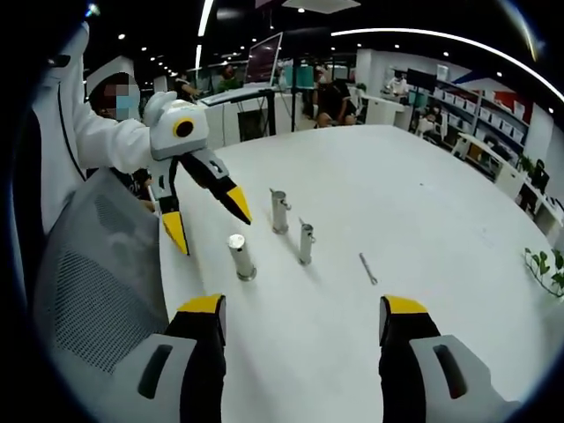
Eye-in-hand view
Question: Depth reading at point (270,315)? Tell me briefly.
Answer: I'd say 18.7 centimetres.

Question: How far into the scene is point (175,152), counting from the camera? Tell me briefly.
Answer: Looks like 19.0 centimetres.

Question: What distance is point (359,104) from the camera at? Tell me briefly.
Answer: It's 305.2 centimetres away.

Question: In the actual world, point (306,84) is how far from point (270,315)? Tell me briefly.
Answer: Approximately 199.5 centimetres.

